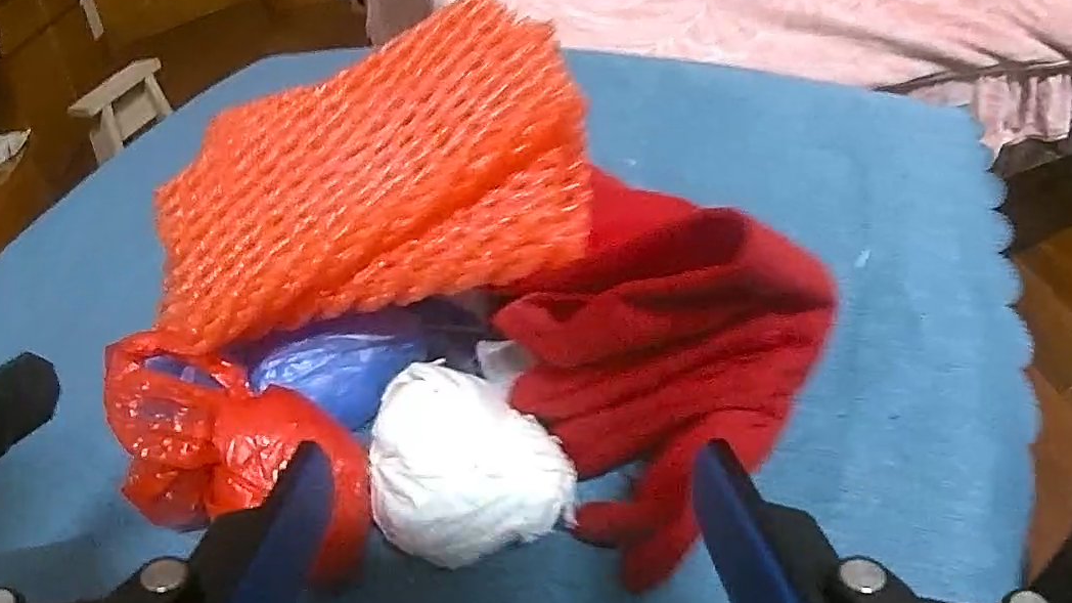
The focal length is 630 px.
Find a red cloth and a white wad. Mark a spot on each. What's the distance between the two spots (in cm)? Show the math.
Red cloth: pixel (676, 332), depth ≈ 13.5 cm
White wad: pixel (461, 485), depth ≈ 14.7 cm
Gap in the image plane ≈ 6.2 cm
Depth gap = 14.7 − 13.5 = 1.2 cm
Distance = √(gap in the image plane² + depth gap²) = √(6.2² + 1.2²) = 6.3 cm
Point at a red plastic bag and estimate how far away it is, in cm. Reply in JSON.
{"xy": [195, 434], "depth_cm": 15.0}
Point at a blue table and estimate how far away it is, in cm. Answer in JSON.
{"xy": [871, 199], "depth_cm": 26.6}
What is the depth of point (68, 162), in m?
1.47
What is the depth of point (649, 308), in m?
0.13
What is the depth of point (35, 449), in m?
0.21
